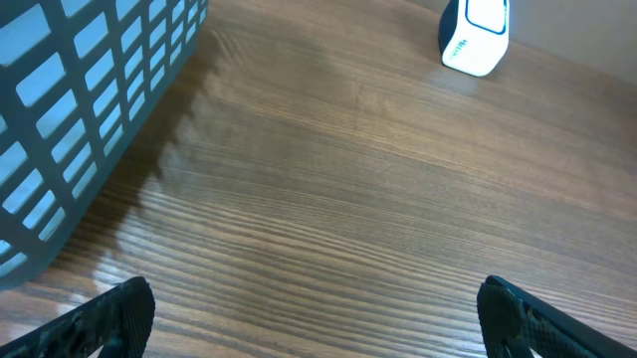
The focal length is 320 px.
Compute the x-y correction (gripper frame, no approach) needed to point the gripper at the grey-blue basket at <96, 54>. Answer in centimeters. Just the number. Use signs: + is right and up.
(-12.0, 5.7)
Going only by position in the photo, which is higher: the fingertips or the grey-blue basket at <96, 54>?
the grey-blue basket at <96, 54>
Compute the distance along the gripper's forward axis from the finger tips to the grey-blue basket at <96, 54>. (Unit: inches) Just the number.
4.4
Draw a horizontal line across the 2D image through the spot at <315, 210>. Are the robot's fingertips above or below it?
below
